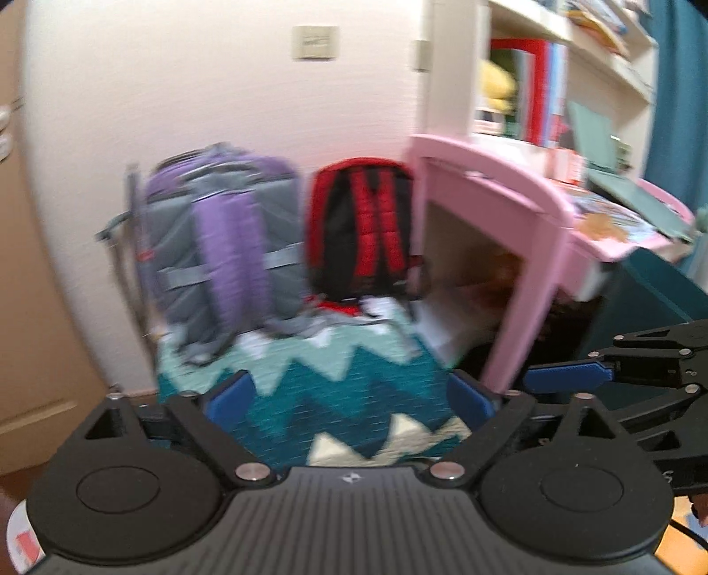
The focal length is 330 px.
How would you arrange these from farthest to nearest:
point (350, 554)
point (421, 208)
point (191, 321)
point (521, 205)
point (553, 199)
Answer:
point (421, 208) → point (191, 321) → point (521, 205) → point (553, 199) → point (350, 554)

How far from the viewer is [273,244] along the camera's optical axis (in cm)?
60.8

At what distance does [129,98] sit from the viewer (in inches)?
19.23

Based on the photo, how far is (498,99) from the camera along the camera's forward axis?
0.62m

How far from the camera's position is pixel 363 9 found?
554 millimetres

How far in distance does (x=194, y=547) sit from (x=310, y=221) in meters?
0.74

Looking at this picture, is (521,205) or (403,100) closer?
(521,205)

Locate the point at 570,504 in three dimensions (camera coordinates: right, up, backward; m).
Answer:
(0.040, -0.038, -0.041)

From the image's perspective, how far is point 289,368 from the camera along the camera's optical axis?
2.163 ft

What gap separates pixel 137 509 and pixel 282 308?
2.229 ft

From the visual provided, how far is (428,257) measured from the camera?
1.01m

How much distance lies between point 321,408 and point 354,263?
0.35 metres

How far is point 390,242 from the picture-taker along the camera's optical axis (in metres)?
0.79

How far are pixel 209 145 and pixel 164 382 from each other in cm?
51.2

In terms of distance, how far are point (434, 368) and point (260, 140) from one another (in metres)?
0.62

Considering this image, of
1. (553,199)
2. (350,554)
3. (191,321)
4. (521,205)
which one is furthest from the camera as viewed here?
(191,321)

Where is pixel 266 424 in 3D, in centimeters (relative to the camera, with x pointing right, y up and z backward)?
(-15.0, -23.0, -54.1)

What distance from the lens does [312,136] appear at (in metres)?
0.69

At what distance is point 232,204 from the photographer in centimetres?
51.4

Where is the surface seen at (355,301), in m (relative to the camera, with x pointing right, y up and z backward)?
(0.011, -0.017, -0.810)

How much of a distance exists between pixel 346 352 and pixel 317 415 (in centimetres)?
17.4

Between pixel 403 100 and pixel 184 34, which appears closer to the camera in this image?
pixel 184 34
